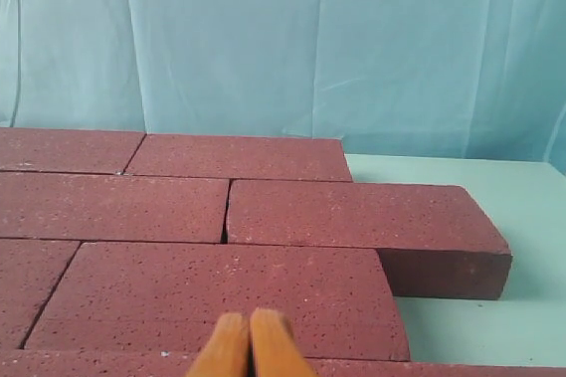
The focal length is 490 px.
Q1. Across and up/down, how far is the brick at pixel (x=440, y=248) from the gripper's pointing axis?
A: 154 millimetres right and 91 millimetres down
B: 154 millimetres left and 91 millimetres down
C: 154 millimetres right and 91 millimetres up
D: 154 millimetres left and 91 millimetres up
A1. A

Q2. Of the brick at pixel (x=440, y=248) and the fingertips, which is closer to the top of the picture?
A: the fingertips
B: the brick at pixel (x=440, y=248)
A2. B

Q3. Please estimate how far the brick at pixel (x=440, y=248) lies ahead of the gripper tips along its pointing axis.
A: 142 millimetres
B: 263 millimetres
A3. B

